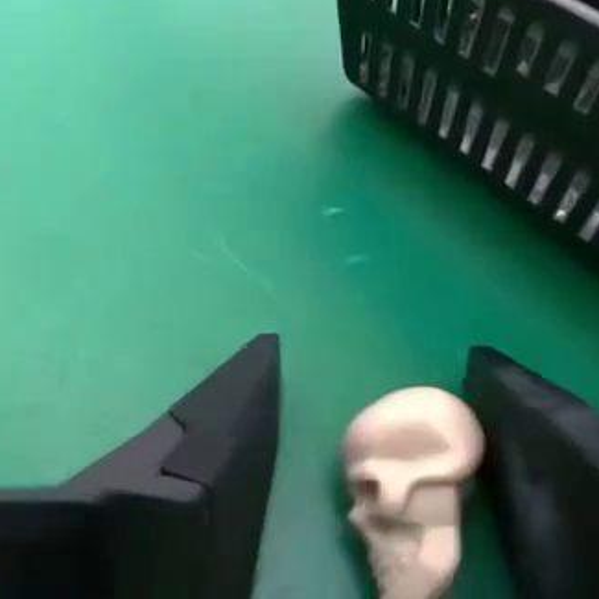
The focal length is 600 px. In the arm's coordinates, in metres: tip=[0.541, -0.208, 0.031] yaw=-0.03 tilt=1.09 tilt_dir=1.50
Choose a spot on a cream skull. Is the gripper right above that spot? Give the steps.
Cream skull: at (413, 461)
Spot straight below the gripper: (363, 378)
Offset right in the image ≈ 0.005 m
Offset up in the image ≈ -0.021 m
Image right, in the arm's axes = (cos(yaw), sin(yaw)) = (cos(-0.03), sin(-0.03)) = (1.000, -0.030)
Image up, in the arm's axes = (-sin(yaw), cos(yaw)) = (0.030, 1.000)
Move = offset right × image right + offset up × image up = 0.005 × (1.000, -0.030) + (-0.021) × (0.030, 1.000) = (0.004, -0.021) m
Goal = tip + move = (0.541, -0.208) + (0.004, -0.021) = (0.545, -0.229) m
Distance to move = √(0.004² + (-0.021)²) = 0.021 m
Lined up (within 0.02 m)? 0.021 ≥ 0.02, so no
